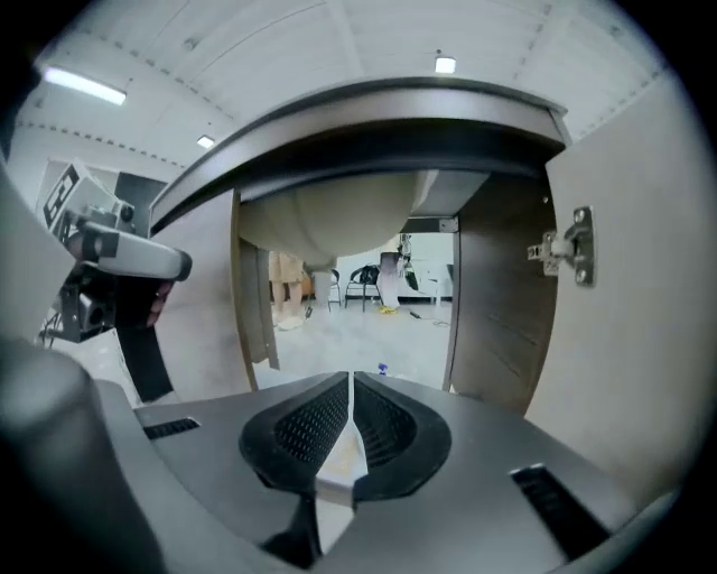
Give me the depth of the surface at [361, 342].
53.8 inches.
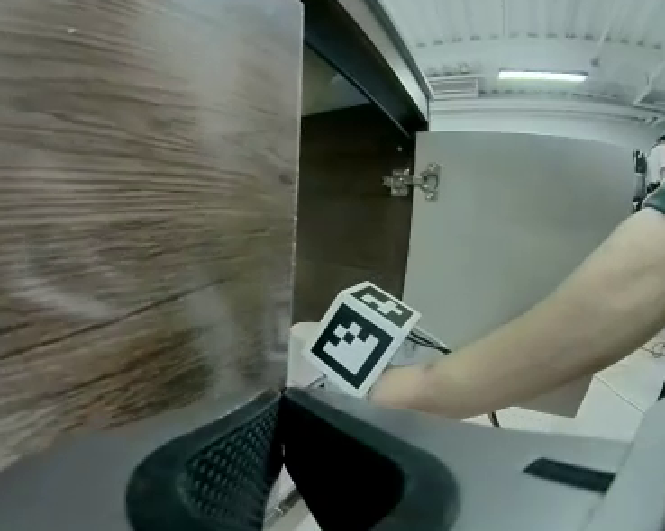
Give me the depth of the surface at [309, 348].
8.9 inches.
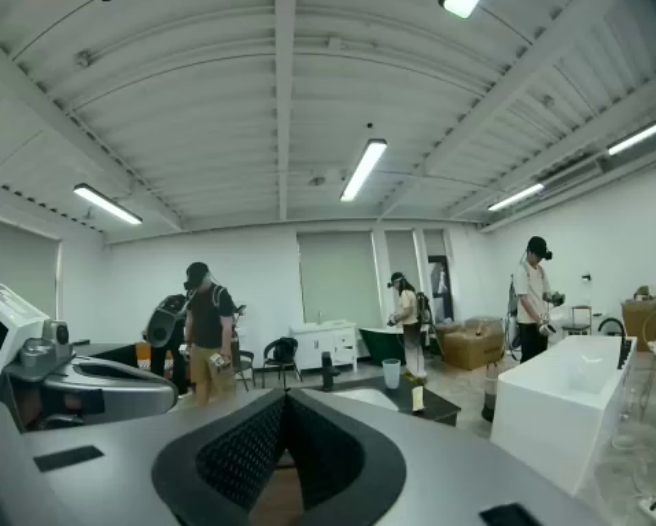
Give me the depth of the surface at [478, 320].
116.6 inches.
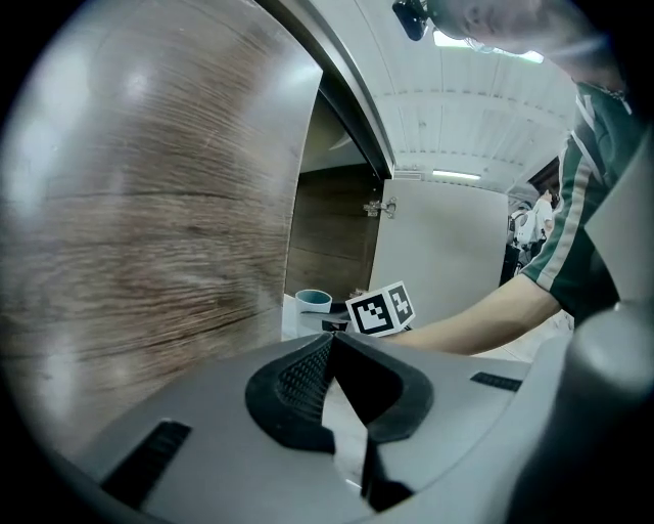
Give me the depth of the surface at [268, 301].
5.2 inches.
